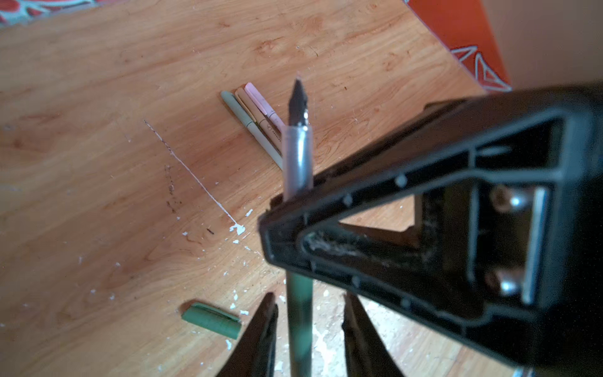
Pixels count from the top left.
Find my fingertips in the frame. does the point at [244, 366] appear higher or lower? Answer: lower
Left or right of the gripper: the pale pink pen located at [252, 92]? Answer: left
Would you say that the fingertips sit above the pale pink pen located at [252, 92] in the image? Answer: no
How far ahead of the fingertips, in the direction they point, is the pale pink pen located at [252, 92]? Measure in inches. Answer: 10
